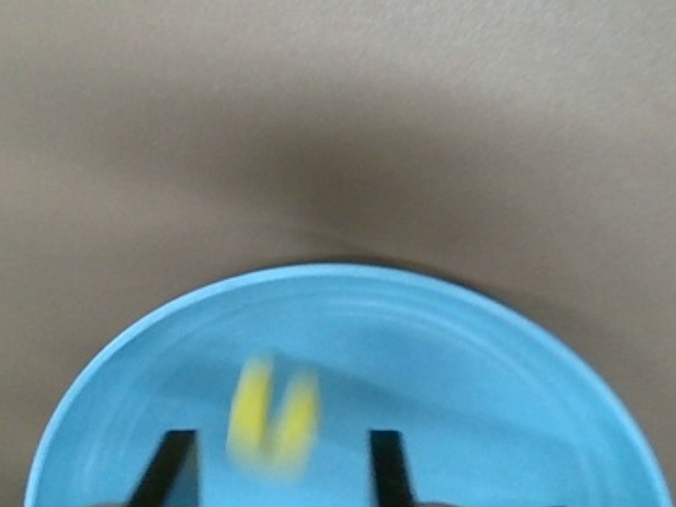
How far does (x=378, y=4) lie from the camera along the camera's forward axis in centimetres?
20.4

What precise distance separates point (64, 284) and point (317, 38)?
0.113 metres

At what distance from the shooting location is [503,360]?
0.720 ft

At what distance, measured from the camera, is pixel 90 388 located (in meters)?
0.218

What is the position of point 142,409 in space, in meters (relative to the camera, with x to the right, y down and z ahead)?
(-0.061, 0.048, 0.230)

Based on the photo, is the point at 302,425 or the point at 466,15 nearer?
the point at 466,15

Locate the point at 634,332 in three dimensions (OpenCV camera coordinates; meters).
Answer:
(0.090, 0.024, 0.223)

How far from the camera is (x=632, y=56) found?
203 millimetres

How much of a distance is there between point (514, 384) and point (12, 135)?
17.4cm

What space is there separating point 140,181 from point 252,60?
52 millimetres

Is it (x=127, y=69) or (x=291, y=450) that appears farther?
(x=291, y=450)

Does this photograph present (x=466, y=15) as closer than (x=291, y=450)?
Yes

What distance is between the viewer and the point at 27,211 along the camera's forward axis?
22.8 cm

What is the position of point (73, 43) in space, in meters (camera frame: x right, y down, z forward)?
(-0.080, -0.064, 0.213)

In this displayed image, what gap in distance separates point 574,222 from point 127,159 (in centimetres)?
13.7

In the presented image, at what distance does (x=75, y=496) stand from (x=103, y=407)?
0.033 metres

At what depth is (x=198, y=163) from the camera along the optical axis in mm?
220

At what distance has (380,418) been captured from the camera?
0.233m

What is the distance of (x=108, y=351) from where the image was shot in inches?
8.39

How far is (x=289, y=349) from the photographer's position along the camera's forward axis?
0.743ft

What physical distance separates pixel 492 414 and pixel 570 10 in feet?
0.404
